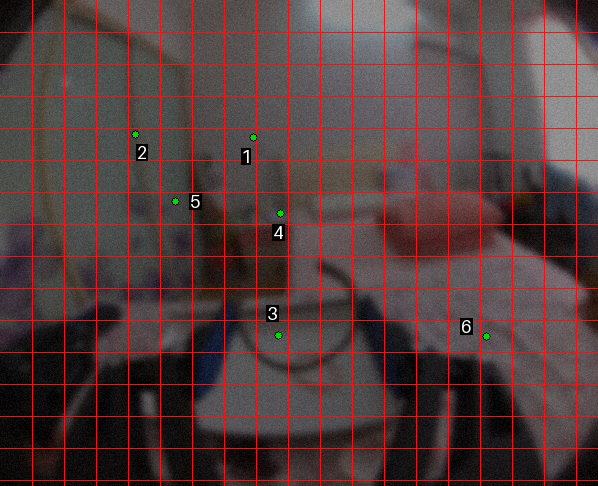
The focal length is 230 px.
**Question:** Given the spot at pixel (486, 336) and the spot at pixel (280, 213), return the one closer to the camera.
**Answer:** the spot at pixel (486, 336)

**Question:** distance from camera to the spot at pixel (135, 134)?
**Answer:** roughly 114 cm

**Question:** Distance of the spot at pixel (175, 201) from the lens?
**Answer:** roughly 171 cm

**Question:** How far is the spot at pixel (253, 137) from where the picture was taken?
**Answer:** roughly 200 cm

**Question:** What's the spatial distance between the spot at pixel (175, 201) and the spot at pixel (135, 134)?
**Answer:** roughly 69 cm

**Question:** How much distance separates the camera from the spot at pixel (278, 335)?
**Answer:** roughly 32 cm

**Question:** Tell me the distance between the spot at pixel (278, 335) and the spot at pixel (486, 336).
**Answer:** roughly 31 cm

